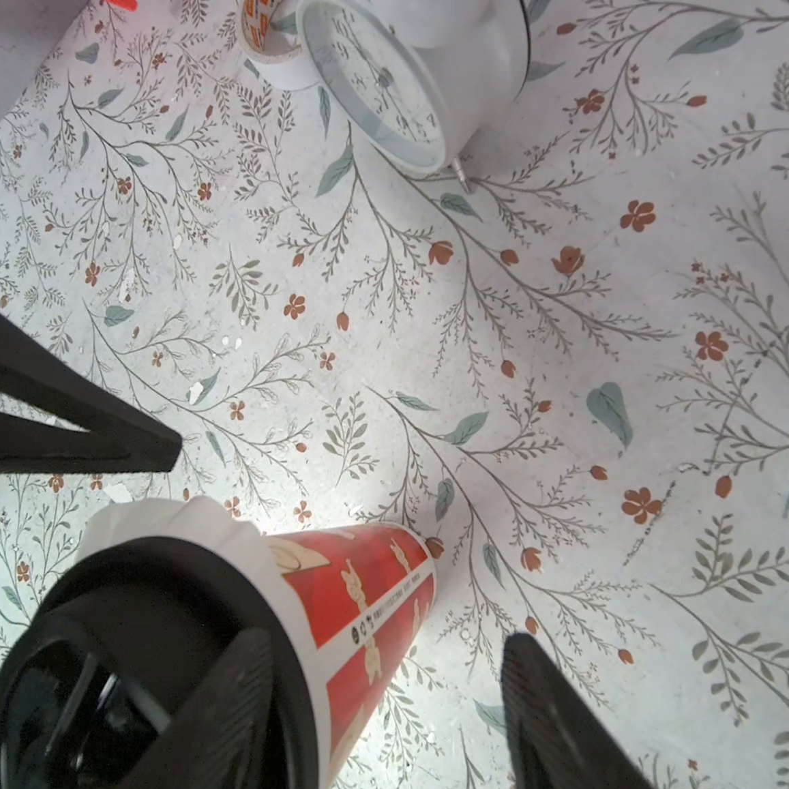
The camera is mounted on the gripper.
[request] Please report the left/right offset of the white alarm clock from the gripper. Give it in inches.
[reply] 0.5 inches to the right
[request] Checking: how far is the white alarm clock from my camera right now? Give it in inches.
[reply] 7.7 inches
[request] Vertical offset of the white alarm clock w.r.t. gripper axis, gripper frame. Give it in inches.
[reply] 4.7 inches up
